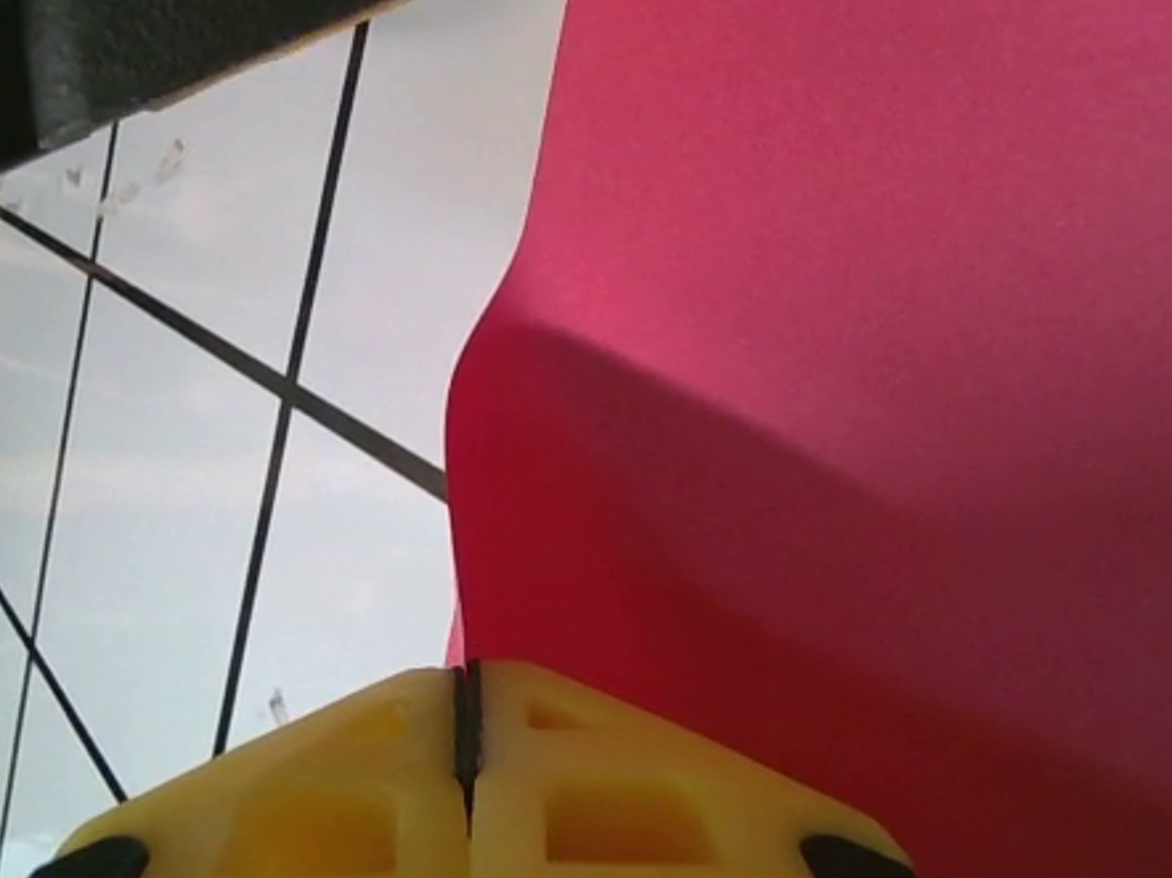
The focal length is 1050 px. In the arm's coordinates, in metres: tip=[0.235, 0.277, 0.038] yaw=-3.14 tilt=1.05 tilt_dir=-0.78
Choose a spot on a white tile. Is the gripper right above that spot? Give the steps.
White tile: pixel (452, 102)
Where the gripper would land: (679, 694)
Offset right in the image ~ -0.032 m
Offset up in the image ~ 0.077 m
Image right, in the arm's axes = (cos(yaw), sin(yaw)) = (cos(-3.14), sin(-3.14)) = (-1.000, -0.002)
Image up, in the arm's axes = (-sin(yaw), cos(yaw)) = (0.002, -1.000)
Move = offset right * image right + offset up * image up = -0.032 * (-1.000, -0.002) + 0.077 * (0.002, -1.000) = (0.032, -0.077) m
Target = tip + move = (0.235, 0.277) + (0.032, -0.077) = (0.267, 0.200) m
Length of the move = sqrt(0.032**2 + (-0.077)**2) = 0.083 m
Lined up (within 0.02 m)? 0.083 >= 0.02, so no
